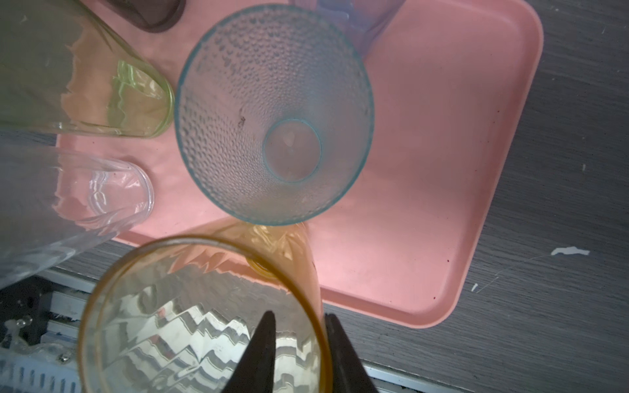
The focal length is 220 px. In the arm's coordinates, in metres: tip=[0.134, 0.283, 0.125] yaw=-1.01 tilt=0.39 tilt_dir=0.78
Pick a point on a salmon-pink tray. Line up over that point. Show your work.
Salmon-pink tray: at (450, 62)
Where the gripper would land: (311, 244)
Gap right in the image ~ 0.121 m
Gap up in the image ~ 0.151 m
Image right, in the arm's axes = (cos(yaw), sin(yaw)) = (cos(-1.01), sin(-1.01)) = (0.532, -0.847)
Image up, in the arm's axes = (-sin(yaw), cos(yaw)) = (0.847, 0.532)
Move = gap right * image right + gap up * image up = 0.121 * (0.532, -0.847) + 0.151 * (0.847, 0.532) = (0.192, -0.022) m
Goal = tip + move = (0.134, 0.283) + (0.192, -0.022) = (0.326, 0.261) m
Distance to move = sqrt(0.192**2 + (-0.022)**2) = 0.193 m
Lined up to begin with (within 0.02 m)? 0.193 >= 0.02, so no
